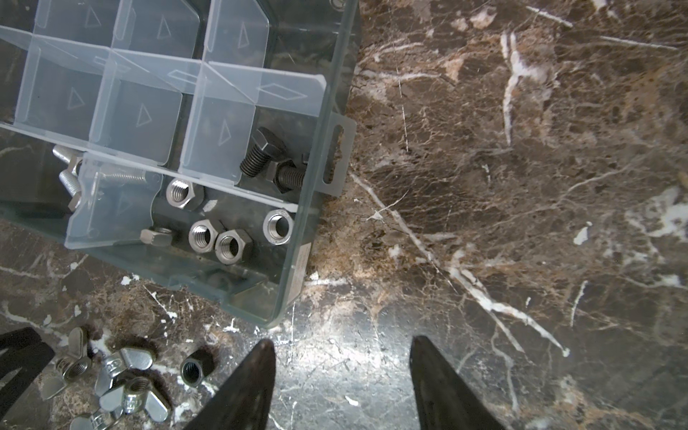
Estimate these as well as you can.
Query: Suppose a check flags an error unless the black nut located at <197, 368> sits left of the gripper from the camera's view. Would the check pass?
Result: yes
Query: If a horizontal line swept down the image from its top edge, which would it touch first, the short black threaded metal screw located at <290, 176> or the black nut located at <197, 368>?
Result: the short black threaded metal screw
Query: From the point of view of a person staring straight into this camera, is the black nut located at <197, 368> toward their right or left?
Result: right
